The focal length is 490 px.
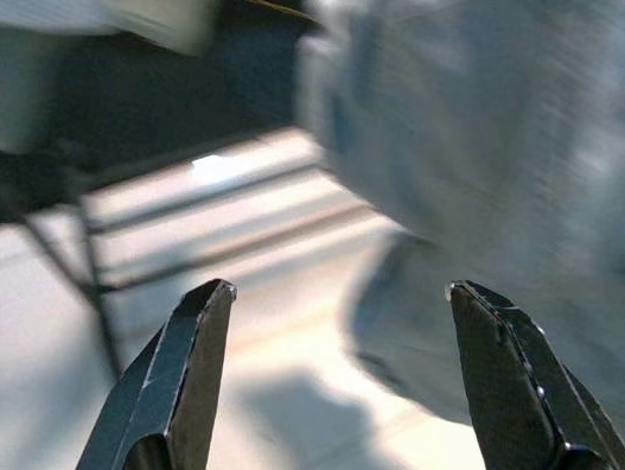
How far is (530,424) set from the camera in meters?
0.075

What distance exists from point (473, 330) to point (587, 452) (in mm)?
36

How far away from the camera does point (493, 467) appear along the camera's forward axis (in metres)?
0.087

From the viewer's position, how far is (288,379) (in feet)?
2.590

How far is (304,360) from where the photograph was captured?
0.801m

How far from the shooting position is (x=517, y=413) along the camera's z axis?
79mm

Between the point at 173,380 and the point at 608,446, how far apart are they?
0.063 meters

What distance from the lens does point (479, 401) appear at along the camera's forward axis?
0.095 m

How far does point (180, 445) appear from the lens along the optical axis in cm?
7.2

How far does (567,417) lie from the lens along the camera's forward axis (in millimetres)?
70

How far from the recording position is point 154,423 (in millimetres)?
68

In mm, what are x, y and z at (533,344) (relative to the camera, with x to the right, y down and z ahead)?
(37, 19, 82)

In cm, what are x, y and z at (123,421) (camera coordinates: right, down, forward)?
(-2.7, 2.6, 6.9)

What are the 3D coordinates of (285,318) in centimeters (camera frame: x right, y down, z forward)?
(-4.6, 14.1, 82.1)
